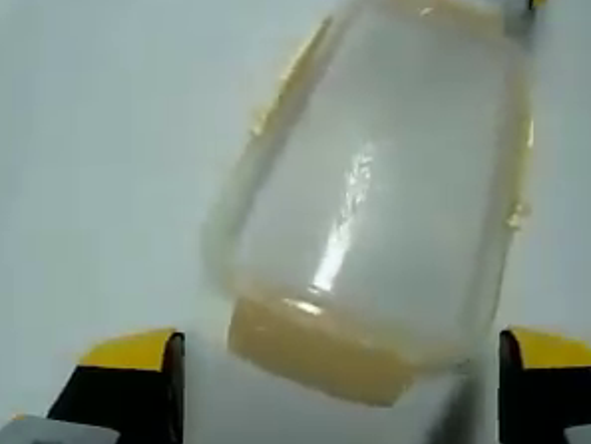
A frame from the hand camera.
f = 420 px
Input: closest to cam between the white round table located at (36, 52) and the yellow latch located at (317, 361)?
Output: The yellow latch.
